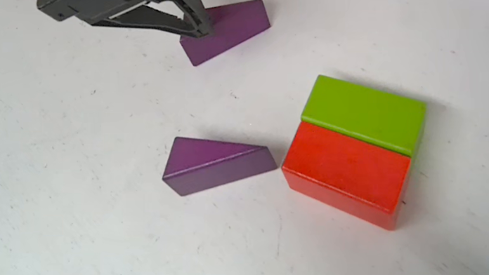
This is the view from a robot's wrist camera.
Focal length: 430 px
How wide do my fingers need to spread to hold the green block located at <380, 117>? No need to be exact. Reply in plain English.
Something like 29 millimetres.
What's the depth to the green block located at <380, 117>? No need to be exact. Reply in plain English.
Estimated at 227 millimetres.
Along its longest axis, how long is the green block located at <380, 117>? No need to be exact. Reply in plain English.
About 60 millimetres, I think.
